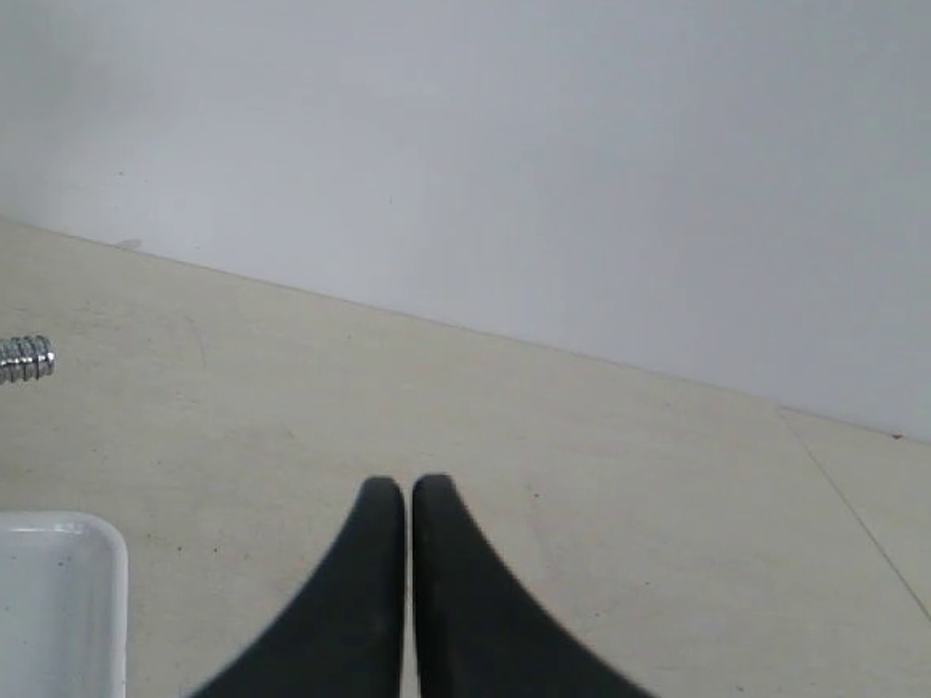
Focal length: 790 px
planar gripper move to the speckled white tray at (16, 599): 6.7 inches to the left; 6.3 inches down
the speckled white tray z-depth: 13.5 inches
